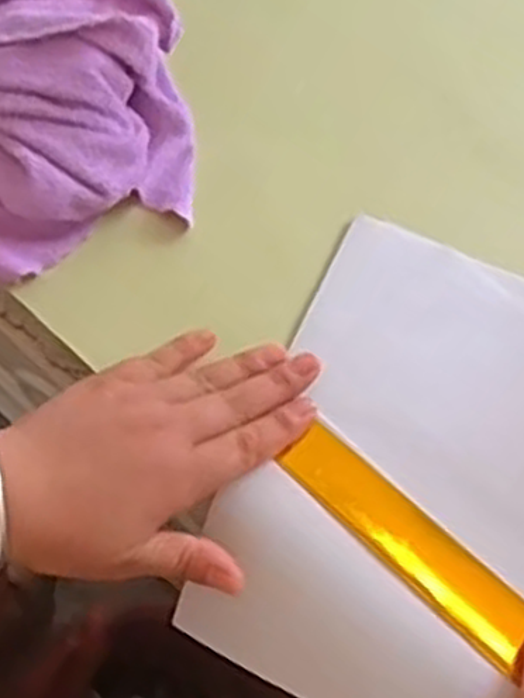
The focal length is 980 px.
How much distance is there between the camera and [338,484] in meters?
0.470

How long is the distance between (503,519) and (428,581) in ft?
0.163

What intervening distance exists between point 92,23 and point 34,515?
259mm

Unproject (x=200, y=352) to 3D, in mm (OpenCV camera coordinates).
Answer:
(-31, 2, 484)

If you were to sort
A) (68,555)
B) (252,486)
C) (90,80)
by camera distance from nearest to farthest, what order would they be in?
(68,555), (252,486), (90,80)

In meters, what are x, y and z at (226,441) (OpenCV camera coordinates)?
(-0.017, 0.043, 0.447)

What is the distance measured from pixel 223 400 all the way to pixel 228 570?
81mm

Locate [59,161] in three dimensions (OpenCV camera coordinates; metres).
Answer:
(-0.105, -0.096, 0.507)

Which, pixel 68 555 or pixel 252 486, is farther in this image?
pixel 252 486

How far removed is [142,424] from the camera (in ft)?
1.437

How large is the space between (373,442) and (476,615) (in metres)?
0.094

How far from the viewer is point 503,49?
1.982 feet

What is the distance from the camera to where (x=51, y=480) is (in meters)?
0.414

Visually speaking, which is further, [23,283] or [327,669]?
[23,283]

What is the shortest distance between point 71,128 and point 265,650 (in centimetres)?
27.9

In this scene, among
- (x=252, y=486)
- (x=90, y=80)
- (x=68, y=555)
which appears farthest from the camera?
(x=90, y=80)

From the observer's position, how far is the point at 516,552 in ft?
1.517

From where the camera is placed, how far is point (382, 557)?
0.454 metres

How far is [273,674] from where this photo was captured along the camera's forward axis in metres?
0.439

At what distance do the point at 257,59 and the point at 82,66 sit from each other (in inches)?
4.73

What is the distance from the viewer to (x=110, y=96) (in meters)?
0.517

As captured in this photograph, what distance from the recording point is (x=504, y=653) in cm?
43.3
